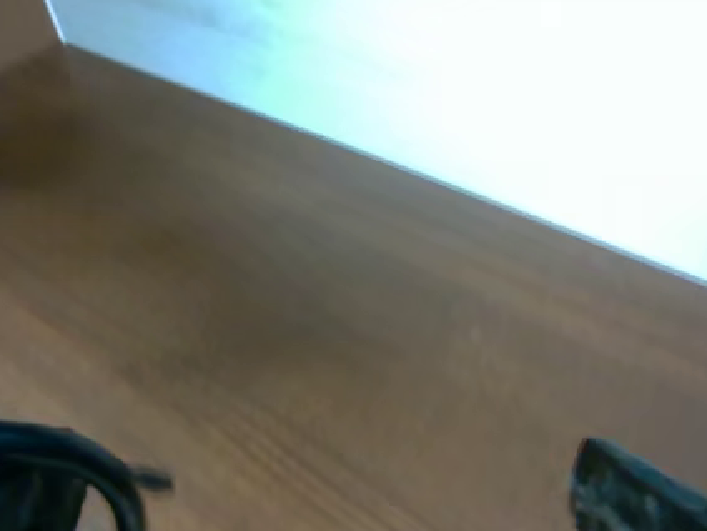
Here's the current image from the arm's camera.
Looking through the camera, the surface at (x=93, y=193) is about 68 centimetres away.
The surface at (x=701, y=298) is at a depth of 57 centimetres.
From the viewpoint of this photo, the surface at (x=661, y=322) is 55 centimetres away.
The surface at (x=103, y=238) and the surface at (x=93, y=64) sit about 47 centimetres from each other.
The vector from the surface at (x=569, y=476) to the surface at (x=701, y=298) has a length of 27 centimetres.
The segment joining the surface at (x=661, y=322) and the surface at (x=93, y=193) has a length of 67 centimetres.
